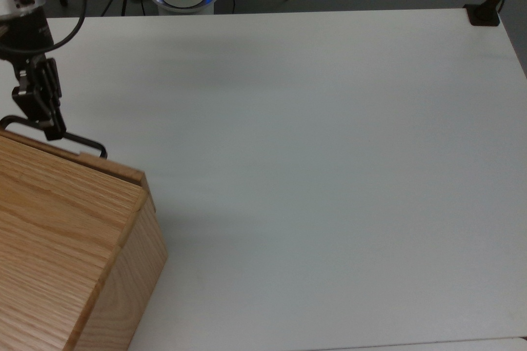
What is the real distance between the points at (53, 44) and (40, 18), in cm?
3.8
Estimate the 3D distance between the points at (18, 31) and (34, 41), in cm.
2.2
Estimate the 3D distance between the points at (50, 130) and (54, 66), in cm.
10.1
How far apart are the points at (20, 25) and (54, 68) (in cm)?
12.1
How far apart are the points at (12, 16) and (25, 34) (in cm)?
2.3
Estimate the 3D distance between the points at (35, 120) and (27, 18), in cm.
12.9
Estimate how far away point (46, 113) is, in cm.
57.5
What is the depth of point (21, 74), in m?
0.549
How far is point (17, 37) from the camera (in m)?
0.524
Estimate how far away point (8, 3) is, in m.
0.497
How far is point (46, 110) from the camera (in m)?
0.576
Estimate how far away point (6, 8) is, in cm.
49.9
